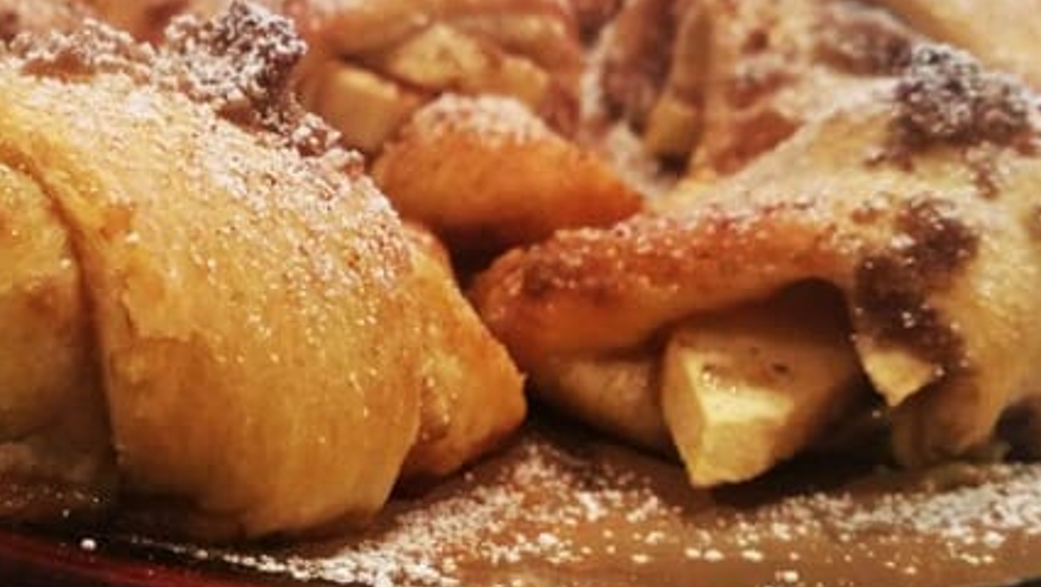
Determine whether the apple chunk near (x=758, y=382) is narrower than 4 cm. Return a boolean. True
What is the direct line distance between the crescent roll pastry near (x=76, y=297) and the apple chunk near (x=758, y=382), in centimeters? 8.2 cm
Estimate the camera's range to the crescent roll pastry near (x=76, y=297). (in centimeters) 24.9 cm
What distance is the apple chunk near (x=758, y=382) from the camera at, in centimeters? 28.6 cm
